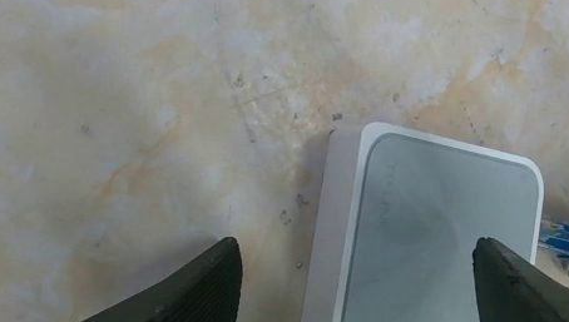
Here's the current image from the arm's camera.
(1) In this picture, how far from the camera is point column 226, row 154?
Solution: Looks like 15.7 cm.
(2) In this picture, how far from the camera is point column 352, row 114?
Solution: Looks like 17.0 cm.
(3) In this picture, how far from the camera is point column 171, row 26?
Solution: Looks like 15.3 cm.
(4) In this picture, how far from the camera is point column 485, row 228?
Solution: Looks like 16.0 cm.
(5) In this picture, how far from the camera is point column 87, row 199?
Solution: Looks like 14.6 cm.
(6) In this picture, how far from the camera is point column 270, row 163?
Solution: Looks like 16.1 cm.
